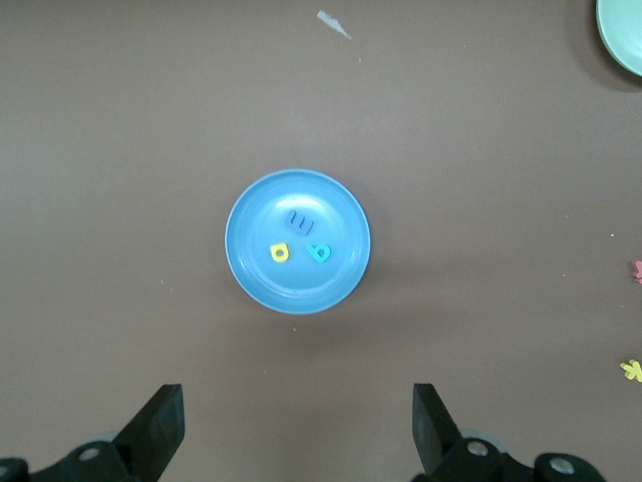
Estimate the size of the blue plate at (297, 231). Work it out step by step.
True size: about 19.7 cm
Edges: (297, 170), (297, 313)
Size in the image = 313 - 170 = 143 px
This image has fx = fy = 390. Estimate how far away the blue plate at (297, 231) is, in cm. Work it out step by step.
Distance = focal length * true size / size in the image = 390 * 19.7 / 143 = 53.7 cm
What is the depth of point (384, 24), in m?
0.506
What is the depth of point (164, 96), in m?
0.529
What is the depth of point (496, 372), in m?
0.569
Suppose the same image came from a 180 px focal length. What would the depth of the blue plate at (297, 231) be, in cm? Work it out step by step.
Distance = focal length * true size / size in the image = 180 * 19.7 / 143 = 24.8 cm
